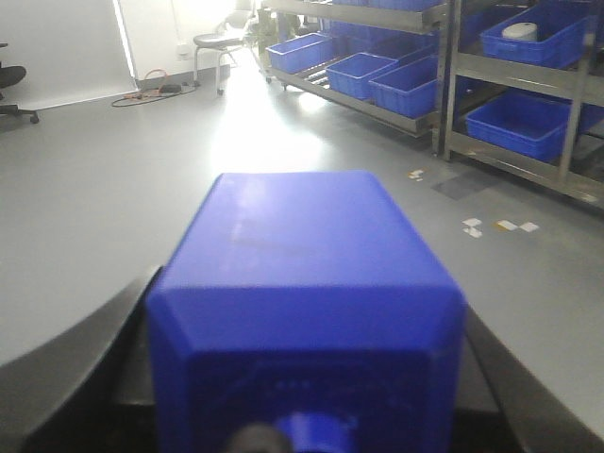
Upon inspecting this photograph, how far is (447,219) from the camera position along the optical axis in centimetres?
203.0

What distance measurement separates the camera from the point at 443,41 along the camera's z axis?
228.6cm

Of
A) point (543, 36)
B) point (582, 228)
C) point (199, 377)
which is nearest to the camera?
point (199, 377)

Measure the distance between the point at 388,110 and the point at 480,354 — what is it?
105.38 inches

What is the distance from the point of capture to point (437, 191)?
2256mm

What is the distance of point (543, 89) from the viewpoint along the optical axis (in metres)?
1.910

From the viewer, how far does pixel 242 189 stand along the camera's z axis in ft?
0.352

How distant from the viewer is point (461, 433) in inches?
2.89

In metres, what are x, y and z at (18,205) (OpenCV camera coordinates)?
(-1.436, -0.001, 2.483)

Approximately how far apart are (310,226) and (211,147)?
2.971 m

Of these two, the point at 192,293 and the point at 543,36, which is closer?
the point at 192,293

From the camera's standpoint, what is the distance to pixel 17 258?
6.645 ft

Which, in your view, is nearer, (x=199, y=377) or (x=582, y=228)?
(x=199, y=377)

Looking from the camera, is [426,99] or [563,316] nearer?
[563,316]

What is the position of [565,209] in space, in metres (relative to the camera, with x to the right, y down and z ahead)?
(1.181, 0.015, 2.020)

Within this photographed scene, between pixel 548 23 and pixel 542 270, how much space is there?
109.4cm

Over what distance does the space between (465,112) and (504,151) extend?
0.485m

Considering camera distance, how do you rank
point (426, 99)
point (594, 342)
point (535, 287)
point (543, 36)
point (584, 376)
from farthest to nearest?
1. point (426, 99)
2. point (543, 36)
3. point (535, 287)
4. point (594, 342)
5. point (584, 376)

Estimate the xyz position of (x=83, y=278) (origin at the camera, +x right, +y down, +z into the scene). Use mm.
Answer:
(-819, 290, 1858)

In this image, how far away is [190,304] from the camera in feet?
0.231

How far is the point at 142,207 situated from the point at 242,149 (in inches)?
31.70

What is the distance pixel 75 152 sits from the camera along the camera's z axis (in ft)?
10.182
